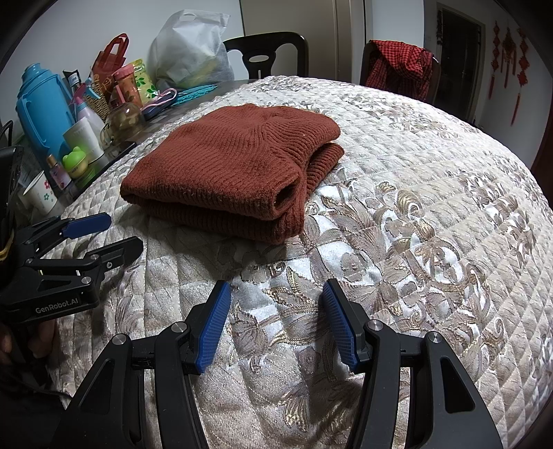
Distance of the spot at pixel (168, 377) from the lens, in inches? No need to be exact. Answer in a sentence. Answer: The range from the camera to the spot at pixel (168, 377) is 2 inches.
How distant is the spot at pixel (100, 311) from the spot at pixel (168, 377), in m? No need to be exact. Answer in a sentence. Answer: The vector from the spot at pixel (168, 377) to the spot at pixel (100, 311) has a length of 0.13 metres.
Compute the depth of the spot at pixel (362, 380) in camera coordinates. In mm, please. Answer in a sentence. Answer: Measured from the camera, the spot at pixel (362, 380) is 86 millimetres away.
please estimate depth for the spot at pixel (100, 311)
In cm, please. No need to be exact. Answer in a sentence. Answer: Along the camera's viewing axis, the spot at pixel (100, 311) is 12 centimetres out.
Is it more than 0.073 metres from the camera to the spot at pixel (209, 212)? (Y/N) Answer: Y
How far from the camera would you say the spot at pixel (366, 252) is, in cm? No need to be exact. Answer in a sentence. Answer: Relative to the camera, the spot at pixel (366, 252) sits at a depth of 14 centimetres.
